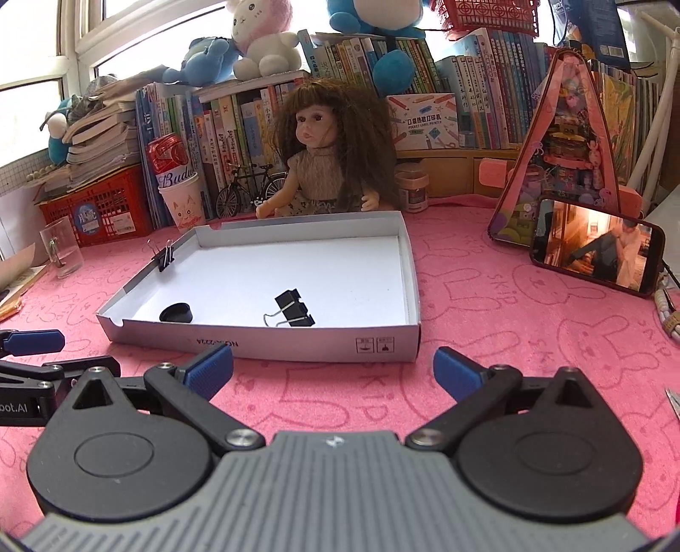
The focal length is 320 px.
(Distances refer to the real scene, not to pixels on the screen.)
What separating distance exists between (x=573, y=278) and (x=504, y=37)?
17.81 inches

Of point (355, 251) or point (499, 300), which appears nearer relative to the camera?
point (499, 300)

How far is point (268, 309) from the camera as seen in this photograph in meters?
0.296

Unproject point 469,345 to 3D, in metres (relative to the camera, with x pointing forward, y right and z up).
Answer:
(0.227, 0.104, -0.058)

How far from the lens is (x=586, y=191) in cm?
27.9

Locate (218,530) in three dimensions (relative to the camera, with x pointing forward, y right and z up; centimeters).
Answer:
(3.2, -1.7, -3.8)

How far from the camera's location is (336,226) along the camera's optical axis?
415 mm

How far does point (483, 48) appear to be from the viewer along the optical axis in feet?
1.331

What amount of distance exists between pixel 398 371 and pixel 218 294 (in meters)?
0.212

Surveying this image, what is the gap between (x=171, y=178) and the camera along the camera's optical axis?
1.556 feet

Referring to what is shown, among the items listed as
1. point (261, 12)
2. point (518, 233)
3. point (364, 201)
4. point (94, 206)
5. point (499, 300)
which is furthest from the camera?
point (94, 206)

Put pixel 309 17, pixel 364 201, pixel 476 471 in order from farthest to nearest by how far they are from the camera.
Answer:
1. pixel 309 17
2. pixel 364 201
3. pixel 476 471

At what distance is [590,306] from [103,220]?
2.817 ft

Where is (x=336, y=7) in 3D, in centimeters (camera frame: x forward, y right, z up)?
(42.5, 0.1, 47.5)

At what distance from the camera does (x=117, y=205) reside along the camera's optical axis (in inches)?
21.61

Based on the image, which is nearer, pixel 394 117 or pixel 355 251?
pixel 355 251

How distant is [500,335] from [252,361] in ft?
0.659

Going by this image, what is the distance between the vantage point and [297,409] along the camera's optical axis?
196 mm

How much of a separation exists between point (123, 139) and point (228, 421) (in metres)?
0.640

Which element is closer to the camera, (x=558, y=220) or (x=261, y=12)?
(x=558, y=220)

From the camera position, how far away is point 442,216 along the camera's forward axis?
1.537 feet

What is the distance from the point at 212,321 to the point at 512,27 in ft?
2.241

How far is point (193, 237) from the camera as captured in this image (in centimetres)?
44.0
